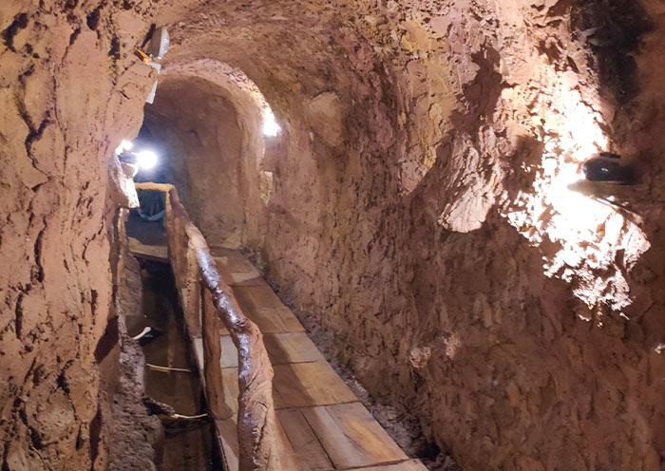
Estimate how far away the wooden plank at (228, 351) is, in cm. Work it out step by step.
Edges: (228, 335), (229, 367)
True size ~ 28.0 cm
Size in pixels = sqrt((229 - 228)**2 + (367 - 335)**2) = 32 px
Focal length ~ 500 px
Distance from the camera = focal length * true size / size in pixels = 500 * 28.0 / 32 = 437.5 cm
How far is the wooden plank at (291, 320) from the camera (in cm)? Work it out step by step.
Edges: (275, 308), (305, 330)
True size ~ 37.9 cm
Size in pixels = sqrt((305 - 275)**2 + (330 - 308)**2) = 37 px
Distance from the camera = focal length * true size / size in pixels = 500 * 37.9 / 37 = 512.2 cm
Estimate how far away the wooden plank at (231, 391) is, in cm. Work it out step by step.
Edges: (229, 367), (232, 416)
True size ~ 37.9 cm
Size in pixels = sqrt((232 - 229)**2 + (416 - 367)**2) = 49 px
Distance from the camera = focal length * true size / size in pixels = 500 * 37.9 / 49 = 386.7 cm
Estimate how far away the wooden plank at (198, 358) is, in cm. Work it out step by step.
Edges: (199, 337), (203, 378)
True size ~ 36.3 cm
Size in pixels = sqrt((203 - 199)**2 + (378 - 337)**2) = 41 px
Distance from the camera = focal length * true size / size in pixels = 500 * 36.3 / 41 = 442.7 cm
